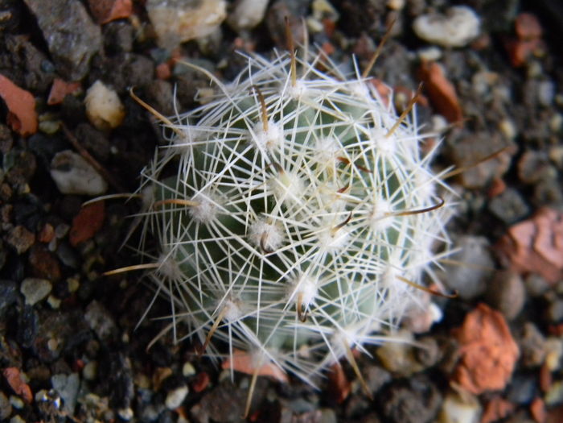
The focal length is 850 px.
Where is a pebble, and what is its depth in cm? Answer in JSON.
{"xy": [473, 269], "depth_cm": 7.3}
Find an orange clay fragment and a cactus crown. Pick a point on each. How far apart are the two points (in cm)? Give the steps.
Orange clay fragment: at (485, 351), depth ≈ 7.0 cm
Cactus crown: at (291, 215), depth ≈ 5.5 cm
Gap in the image plane ≈ 2.0 cm
Depth gap = 7.0 − 5.5 = 1.5 cm
Distance = √(gap in the image plane² + depth gap²) = √(2.0² + 1.5²) = 2.5 cm
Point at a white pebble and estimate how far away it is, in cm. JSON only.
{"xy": [449, 26], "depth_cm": 7.7}
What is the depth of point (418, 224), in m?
0.061
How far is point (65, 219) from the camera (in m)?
0.063
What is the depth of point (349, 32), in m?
0.075
